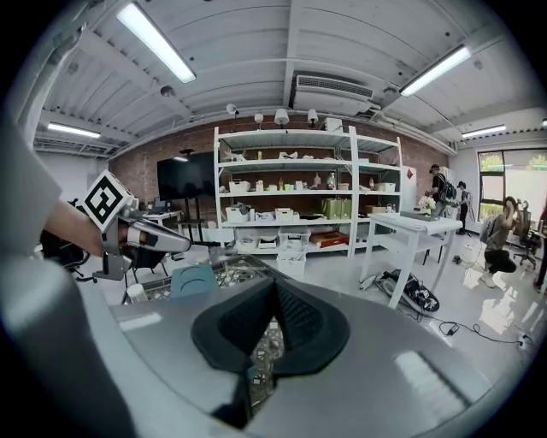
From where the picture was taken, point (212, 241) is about 250 cm away.
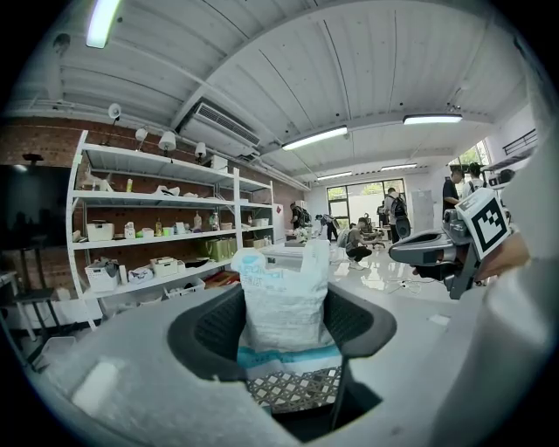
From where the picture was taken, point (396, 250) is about 17 cm away.
